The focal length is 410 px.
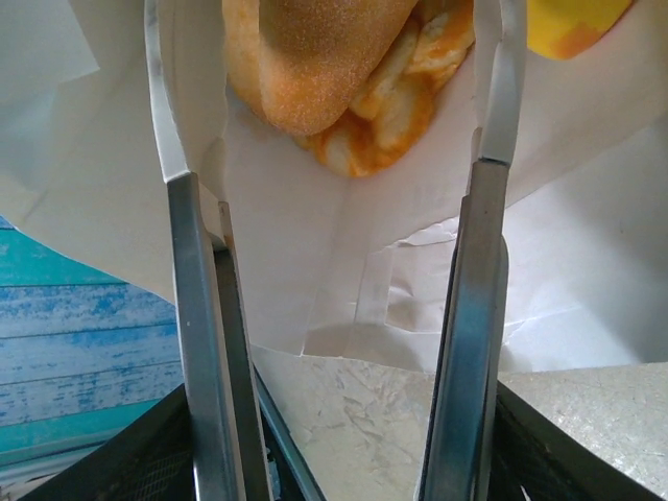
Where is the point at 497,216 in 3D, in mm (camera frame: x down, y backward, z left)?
(-6, -82, -33)

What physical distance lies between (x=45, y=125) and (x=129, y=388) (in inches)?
26.34

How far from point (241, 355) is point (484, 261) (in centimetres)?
5.3

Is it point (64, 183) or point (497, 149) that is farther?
point (64, 183)

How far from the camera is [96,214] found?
135 millimetres

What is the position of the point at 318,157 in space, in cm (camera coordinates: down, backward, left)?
(-4.1, -18.5, 0.7)

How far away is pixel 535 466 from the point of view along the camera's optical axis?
0.07 m

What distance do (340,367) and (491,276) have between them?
278 mm

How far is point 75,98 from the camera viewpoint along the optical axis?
12.5 cm

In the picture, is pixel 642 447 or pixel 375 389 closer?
pixel 642 447

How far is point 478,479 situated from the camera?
0.228 feet

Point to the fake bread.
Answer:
(314, 53)

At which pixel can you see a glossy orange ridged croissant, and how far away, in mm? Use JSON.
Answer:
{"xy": [391, 110], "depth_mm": 166}

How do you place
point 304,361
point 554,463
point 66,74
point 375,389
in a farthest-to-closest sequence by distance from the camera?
1. point 304,361
2. point 375,389
3. point 66,74
4. point 554,463

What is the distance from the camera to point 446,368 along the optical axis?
75 mm

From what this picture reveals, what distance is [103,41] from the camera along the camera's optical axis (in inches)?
4.95

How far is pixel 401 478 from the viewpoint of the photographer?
0.906 feet

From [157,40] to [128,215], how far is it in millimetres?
70

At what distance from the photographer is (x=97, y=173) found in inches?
5.34
